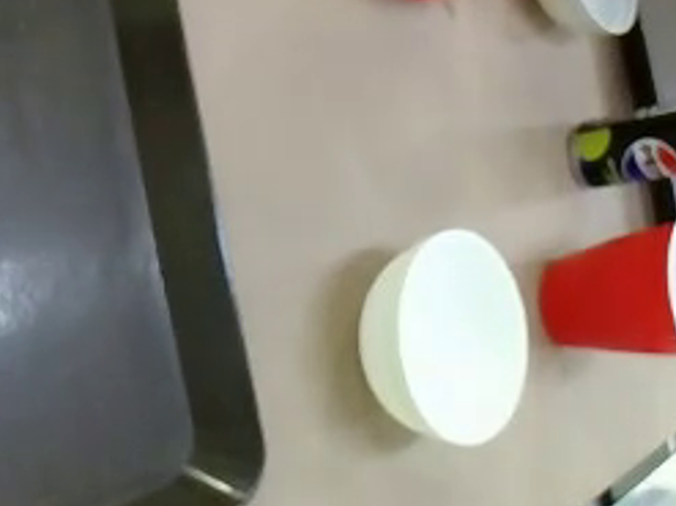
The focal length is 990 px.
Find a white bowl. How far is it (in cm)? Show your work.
Position in the image: (442, 318)
Opposite edges: (443, 231), (443, 441)
Size in the image = 441 − 231 = 210 px
Physical size ≈ 11.4 cm
Depth = focal length × physical size / size in the image = 990 × 11.4 / 210 = 53.7 cm
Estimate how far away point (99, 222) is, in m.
0.44
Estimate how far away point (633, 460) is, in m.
0.80
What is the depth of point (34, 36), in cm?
41.7
